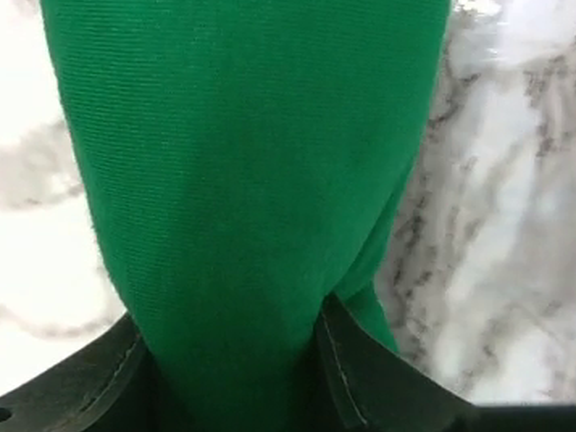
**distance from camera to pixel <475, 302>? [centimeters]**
16.8

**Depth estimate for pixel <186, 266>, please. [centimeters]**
10.1

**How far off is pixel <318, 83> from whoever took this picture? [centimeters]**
9.9

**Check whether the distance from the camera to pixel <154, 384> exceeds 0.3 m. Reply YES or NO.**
NO

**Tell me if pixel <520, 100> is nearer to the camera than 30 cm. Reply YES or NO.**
YES

